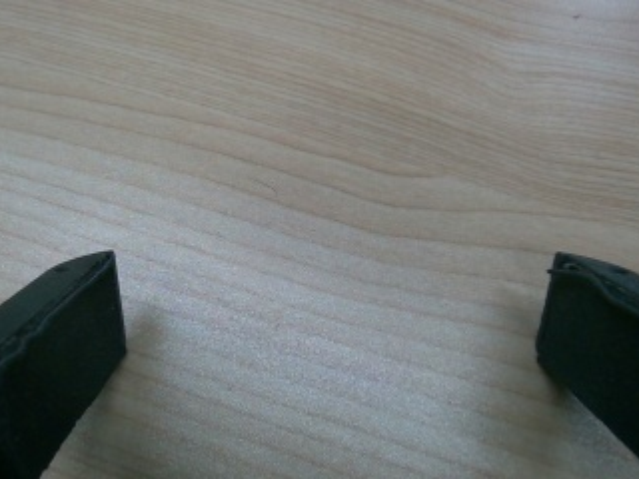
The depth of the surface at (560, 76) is 13.6 cm.
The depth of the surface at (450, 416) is 9.1 cm.
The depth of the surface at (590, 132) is 12.7 cm.
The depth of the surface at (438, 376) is 9.5 cm.
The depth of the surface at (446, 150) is 12.2 cm.
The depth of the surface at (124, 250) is 10.4 cm.
